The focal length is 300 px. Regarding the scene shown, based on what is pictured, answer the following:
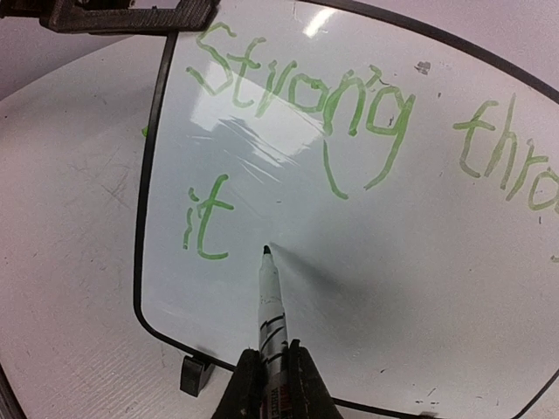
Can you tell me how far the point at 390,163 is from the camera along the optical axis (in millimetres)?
122

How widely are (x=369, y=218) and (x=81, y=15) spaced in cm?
16.7

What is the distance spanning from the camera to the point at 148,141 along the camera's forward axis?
0.473 ft

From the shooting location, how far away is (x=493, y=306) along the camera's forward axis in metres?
0.127

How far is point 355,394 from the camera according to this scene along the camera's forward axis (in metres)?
0.161

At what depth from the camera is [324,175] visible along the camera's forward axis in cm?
13.1

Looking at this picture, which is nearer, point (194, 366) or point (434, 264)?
point (434, 264)

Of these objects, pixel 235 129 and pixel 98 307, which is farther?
pixel 98 307

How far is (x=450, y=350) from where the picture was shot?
139mm

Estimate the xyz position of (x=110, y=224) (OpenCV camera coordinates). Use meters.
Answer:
(-0.151, 0.013, 0.252)

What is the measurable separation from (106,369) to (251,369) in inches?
6.82

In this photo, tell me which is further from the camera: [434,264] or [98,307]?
[98,307]

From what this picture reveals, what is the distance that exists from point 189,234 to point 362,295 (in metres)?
0.094

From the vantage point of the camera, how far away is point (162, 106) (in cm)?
13.8

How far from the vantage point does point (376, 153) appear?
0.402 ft

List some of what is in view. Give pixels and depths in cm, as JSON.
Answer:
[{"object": "marker", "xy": [269, 298], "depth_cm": 10.9}]

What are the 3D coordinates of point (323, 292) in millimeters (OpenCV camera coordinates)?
(25, 41, 146)

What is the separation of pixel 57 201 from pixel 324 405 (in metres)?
0.315
